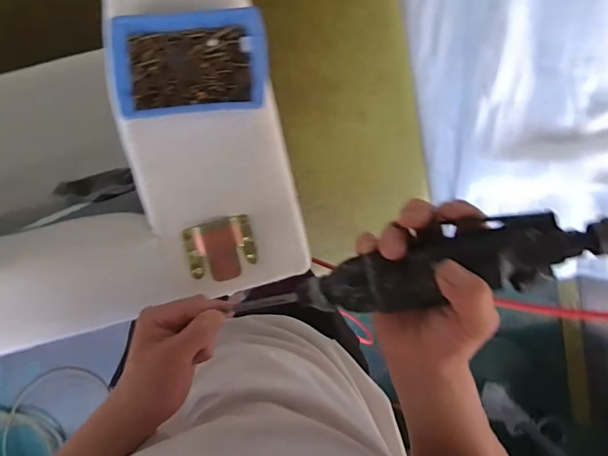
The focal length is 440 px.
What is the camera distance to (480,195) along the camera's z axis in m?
1.52

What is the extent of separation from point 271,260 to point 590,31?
1.44 meters

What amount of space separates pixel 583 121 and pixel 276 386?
1402 millimetres

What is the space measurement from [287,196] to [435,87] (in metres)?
1.25

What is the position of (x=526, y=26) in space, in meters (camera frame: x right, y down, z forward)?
(0.676, -0.628, 1.460)

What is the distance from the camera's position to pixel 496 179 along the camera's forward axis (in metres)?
1.49

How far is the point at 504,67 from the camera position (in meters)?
1.48

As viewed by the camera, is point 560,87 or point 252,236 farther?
point 560,87

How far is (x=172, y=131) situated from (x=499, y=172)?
1278mm

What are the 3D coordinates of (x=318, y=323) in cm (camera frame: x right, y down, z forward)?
(1.6, 13.2, 63.0)

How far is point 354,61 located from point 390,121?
0.22 meters

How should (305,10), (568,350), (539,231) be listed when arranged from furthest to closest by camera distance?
(568,350), (305,10), (539,231)

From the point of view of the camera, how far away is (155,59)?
0.41 metres

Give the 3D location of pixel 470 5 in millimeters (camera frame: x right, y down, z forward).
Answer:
(530, -727, 1504)

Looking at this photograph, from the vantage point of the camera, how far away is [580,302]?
6.528 feet

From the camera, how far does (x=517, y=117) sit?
4.929ft

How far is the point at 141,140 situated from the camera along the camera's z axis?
0.43 meters

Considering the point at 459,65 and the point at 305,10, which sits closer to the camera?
the point at 305,10

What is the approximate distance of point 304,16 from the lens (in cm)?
135.0

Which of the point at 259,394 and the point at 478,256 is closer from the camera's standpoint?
the point at 478,256

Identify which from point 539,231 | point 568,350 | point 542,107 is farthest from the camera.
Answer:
point 568,350

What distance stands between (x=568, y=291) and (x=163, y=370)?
6.510 feet

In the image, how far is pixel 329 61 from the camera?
4.562 ft
